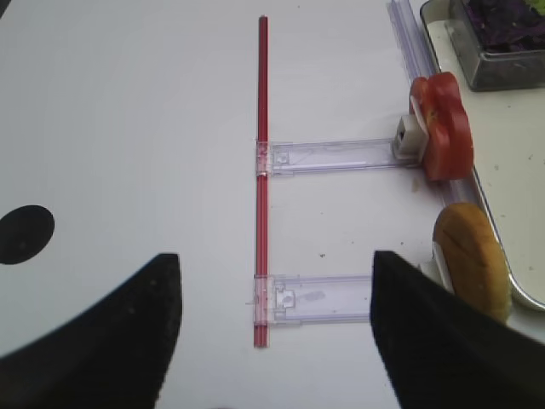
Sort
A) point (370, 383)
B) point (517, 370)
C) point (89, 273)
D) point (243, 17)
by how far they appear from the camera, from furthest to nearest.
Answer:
point (243, 17), point (89, 273), point (370, 383), point (517, 370)

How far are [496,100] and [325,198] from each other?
18.1 cm

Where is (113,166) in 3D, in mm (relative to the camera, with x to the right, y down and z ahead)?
(-140, -16, 366)

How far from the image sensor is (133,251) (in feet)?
1.07

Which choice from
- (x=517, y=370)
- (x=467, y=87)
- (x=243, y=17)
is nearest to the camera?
(x=517, y=370)

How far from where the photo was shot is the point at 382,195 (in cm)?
33.6

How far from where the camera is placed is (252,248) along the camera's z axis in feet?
1.05

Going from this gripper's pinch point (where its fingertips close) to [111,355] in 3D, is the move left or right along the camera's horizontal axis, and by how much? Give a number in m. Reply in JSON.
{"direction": "left", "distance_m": 0.028}

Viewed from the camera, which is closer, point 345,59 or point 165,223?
point 165,223

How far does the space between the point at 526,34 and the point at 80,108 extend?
1.335 feet

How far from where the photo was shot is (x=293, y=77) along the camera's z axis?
1.340ft

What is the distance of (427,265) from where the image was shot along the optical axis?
29.0 cm

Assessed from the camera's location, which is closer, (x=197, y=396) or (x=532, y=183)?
(x=197, y=396)

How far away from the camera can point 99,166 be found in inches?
14.46

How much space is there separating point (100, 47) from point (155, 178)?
7.27 inches

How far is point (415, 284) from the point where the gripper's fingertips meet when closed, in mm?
41

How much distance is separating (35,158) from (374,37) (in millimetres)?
346

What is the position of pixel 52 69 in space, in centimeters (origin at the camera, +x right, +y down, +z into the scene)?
(-22.7, -11.9, 43.2)

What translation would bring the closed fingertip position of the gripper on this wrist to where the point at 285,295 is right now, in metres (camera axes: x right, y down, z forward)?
(0.008, 0.051, 0.180)

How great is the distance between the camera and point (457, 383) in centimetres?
7.3

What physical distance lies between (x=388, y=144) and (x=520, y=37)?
14.4cm

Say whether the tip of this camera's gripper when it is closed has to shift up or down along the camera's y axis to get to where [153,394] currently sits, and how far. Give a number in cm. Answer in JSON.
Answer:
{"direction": "down", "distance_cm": 2.1}

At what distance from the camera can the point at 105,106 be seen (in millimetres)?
402

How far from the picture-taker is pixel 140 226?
33.5 cm

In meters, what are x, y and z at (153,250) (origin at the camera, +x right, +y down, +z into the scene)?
(-0.089, 0.048, 0.311)

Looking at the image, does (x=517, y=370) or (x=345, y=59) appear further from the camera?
(x=345, y=59)

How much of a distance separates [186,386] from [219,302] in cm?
5.6
